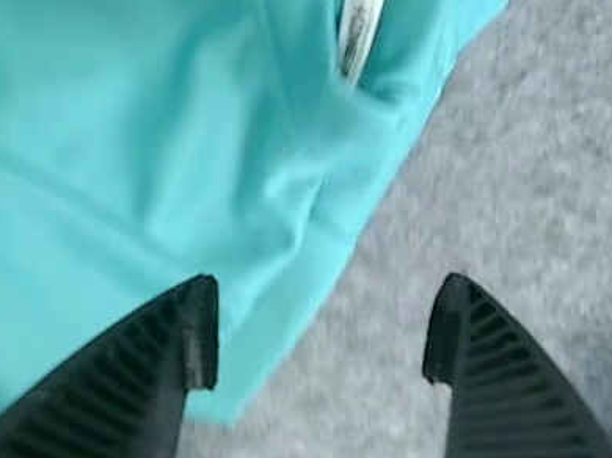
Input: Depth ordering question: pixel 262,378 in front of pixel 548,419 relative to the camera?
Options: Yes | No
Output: No
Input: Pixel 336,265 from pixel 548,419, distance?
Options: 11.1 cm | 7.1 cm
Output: 11.1 cm
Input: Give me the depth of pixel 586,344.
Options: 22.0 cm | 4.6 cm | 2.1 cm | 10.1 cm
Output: 22.0 cm
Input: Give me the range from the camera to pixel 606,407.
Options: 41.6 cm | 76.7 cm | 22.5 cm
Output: 22.5 cm
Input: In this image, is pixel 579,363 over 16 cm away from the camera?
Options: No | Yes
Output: Yes
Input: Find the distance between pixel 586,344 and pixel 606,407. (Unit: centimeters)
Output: 2.2 cm
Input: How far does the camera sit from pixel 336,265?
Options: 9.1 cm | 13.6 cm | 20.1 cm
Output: 20.1 cm
